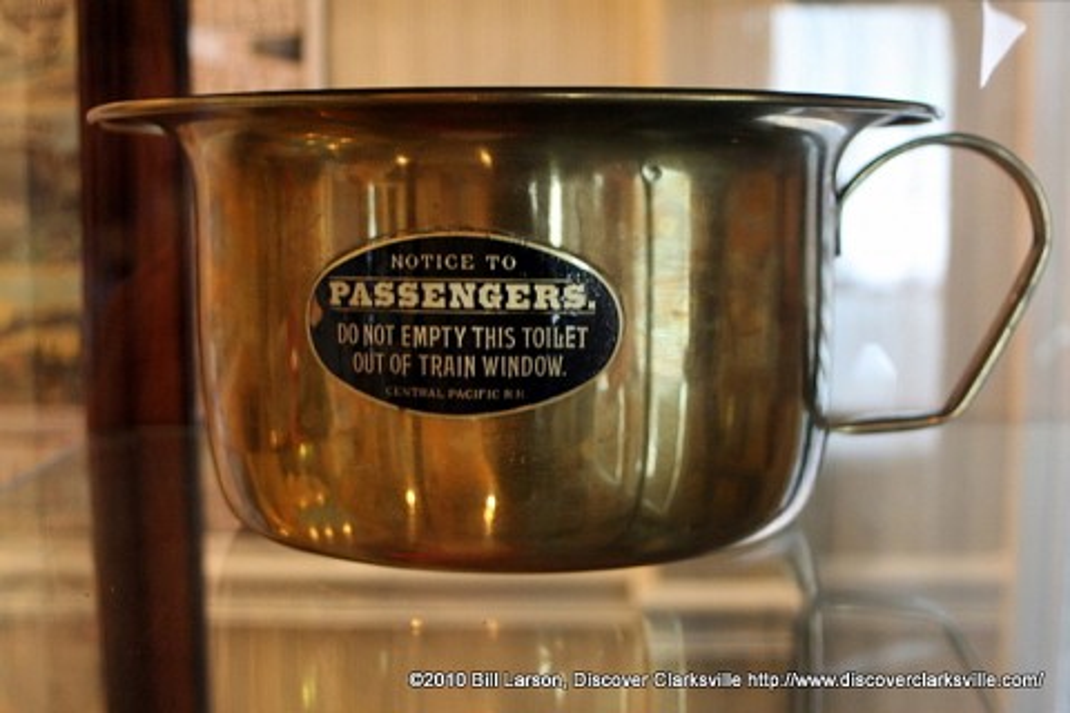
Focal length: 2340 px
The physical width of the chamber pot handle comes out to 2 inches.
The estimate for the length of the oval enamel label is 3 inches.
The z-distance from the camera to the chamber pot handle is 24 inches.
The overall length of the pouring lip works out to 8 inches.
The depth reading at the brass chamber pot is 21 inches.
